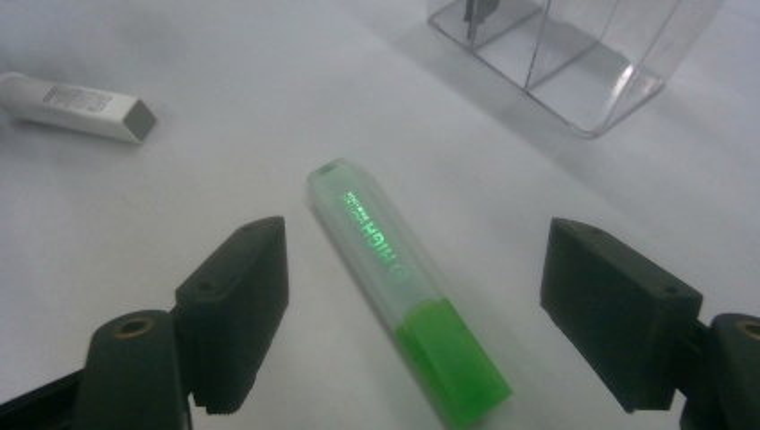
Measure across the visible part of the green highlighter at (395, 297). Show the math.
Actual size ≈ 2.6 cm
Opposite edges: (375, 310), (431, 274)
Size in pixels = sqrt((431 - 375)^2 + (310 - 274)^2) = 67 px
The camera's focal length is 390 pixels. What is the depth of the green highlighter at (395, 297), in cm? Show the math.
Distance = focal length * actual size / size in pixels = 390 * 2.6 / 67 = 15.1 cm
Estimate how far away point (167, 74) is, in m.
0.243
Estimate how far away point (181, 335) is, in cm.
6.5
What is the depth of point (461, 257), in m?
0.166
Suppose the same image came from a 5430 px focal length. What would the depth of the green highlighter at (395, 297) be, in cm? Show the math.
Distance = focal length * actual size / size in pixels = 5430 * 2.6 / 67 = 210.7 cm
